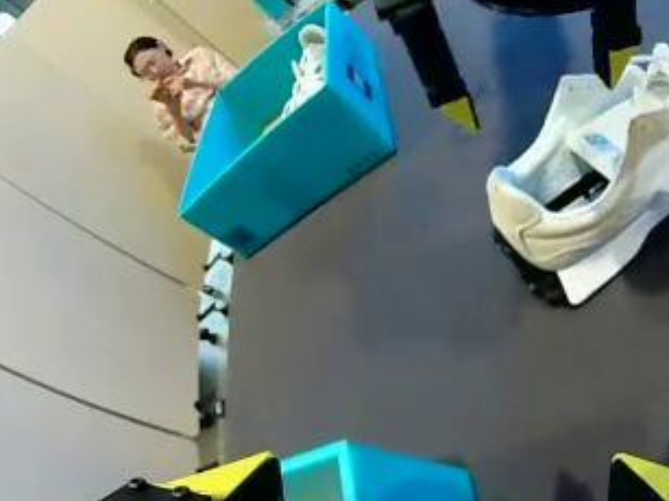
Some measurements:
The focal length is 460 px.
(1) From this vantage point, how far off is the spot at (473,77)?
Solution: Approximately 572 mm.
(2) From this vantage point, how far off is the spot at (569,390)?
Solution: Approximately 299 mm.
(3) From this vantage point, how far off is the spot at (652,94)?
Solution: Approximately 252 mm.
